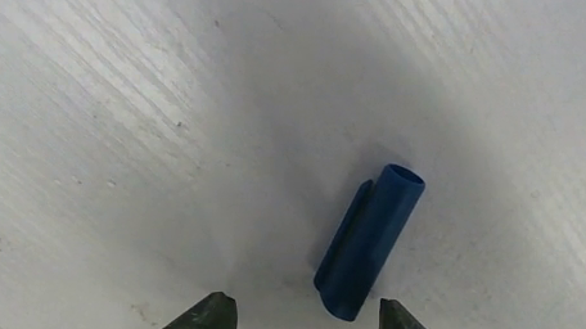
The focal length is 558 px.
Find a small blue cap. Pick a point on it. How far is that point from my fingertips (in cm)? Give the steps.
Where the fingertips would meet: at (302, 309), depth ≈ 14.9 cm
Small blue cap: at (369, 243), depth ≈ 14.2 cm
Ahead = object depth − fingertip depth = 14.2 − 14.9 = -0.7 cm
Right of the fingertips ≈ 1.7 cm
Down from the fingertips ≈ -1.8 cm
Distance = √(ahead² + right² + down²) = √((-0.7)² + 1.7² + (-1.8)²) = 2.6 cm
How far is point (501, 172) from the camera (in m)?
0.141
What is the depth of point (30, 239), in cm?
14.9
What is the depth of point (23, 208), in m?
0.145
